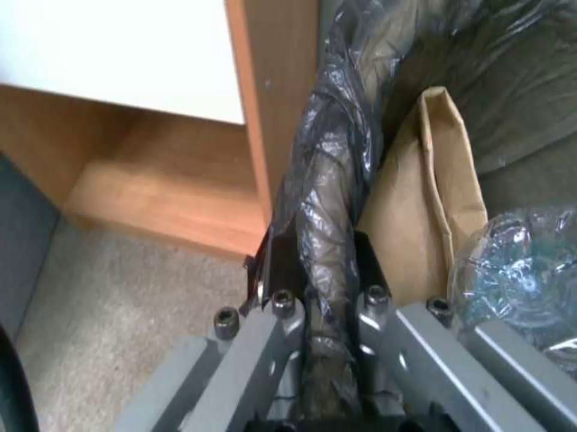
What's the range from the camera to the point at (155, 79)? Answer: About 29.4 centimeters from the camera.
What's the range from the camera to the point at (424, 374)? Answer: About 7.7 centimeters from the camera.
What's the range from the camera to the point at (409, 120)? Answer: About 18.9 centimeters from the camera.
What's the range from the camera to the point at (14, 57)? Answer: About 32.6 centimeters from the camera.
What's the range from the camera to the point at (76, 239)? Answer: About 60.3 centimeters from the camera.
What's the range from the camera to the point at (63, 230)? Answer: About 60.6 centimeters from the camera.
